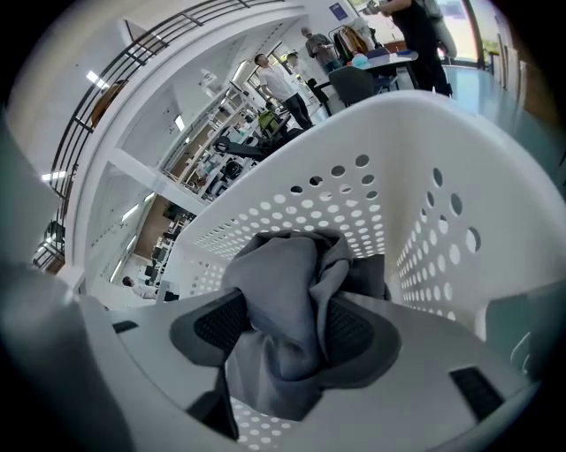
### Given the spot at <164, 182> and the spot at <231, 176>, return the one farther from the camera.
the spot at <231, 176>

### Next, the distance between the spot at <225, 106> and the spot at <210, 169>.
1.14 m

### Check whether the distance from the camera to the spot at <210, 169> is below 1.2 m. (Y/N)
N

